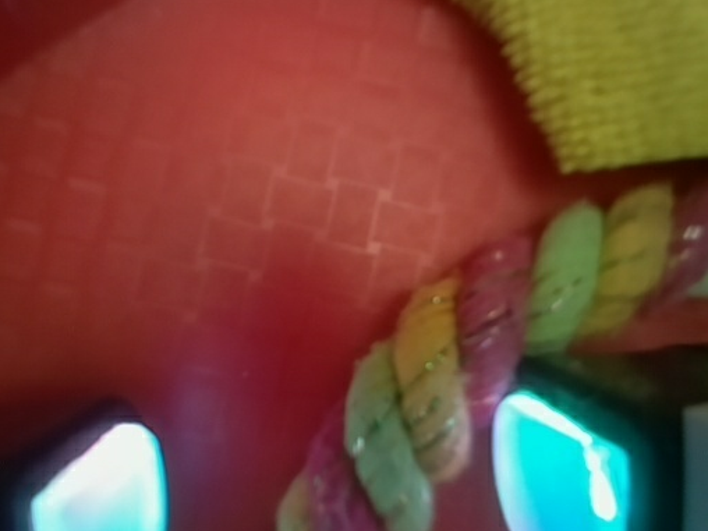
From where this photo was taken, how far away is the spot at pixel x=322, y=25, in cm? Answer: 7.0 centimetres.
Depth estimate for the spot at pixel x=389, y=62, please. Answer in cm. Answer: 7.1 centimetres.
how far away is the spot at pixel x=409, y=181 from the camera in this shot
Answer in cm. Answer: 7.2 centimetres.
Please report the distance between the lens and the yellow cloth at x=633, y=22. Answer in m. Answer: 0.066 metres.
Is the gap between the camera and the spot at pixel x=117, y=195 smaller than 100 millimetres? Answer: Yes.
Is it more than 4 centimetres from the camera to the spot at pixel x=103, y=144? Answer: Yes.
